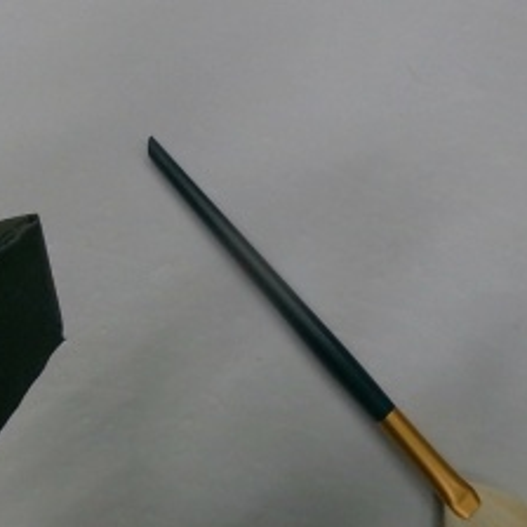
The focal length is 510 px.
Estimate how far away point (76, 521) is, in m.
0.140
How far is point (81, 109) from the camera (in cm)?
16.2
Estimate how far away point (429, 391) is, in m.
0.153
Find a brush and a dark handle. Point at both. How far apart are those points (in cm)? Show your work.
Brush: at (490, 523), depth ≈ 14.5 cm
Dark handle: at (316, 335), depth ≈ 15.1 cm
Gap across the image ≈ 7.3 cm
Depth gap = 15.1 - 14.5 = 0.6 cm
Distance = √(gap across the image² + depth gap²) = √(7.3² + 0.6²) = 7.3 cm
